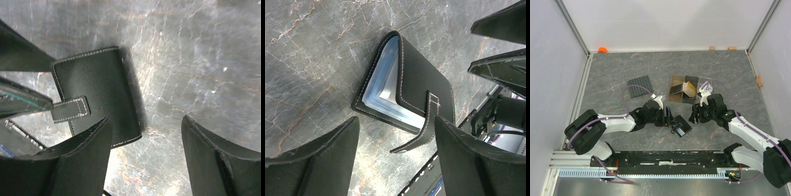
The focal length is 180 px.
What is the depth gap between the gripper fingertips and the card holder at 95,90, along the approach direction only in cm? Tell me briefly.
Answer: Approximately 3.9 centimetres.
How far left or right should I steer the arm to line up with the card holder at 95,90 in cm? Tell me briefly.
Answer: Roughly 5.3 centimetres to the left.
